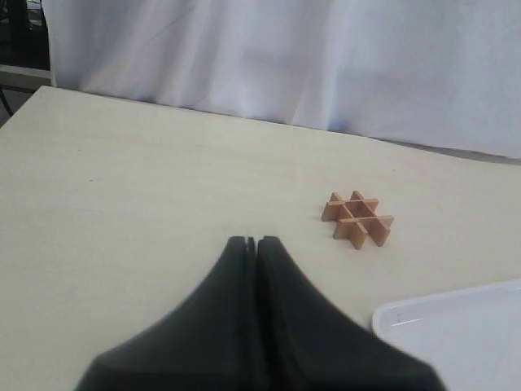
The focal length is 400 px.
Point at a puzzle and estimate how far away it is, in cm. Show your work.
Position in the image: (356, 220)
Endpoints: (326, 204), (388, 234)
Size in the image = √((388 - 326)² + (234 - 204)²) = 69 px
Real size ≈ 7.6 cm
Depth = focal length × real size / size in the image = 400 × 7.6 / 69 = 44.1 cm
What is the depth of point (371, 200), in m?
0.486
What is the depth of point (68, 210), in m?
0.401
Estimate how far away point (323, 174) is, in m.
0.558
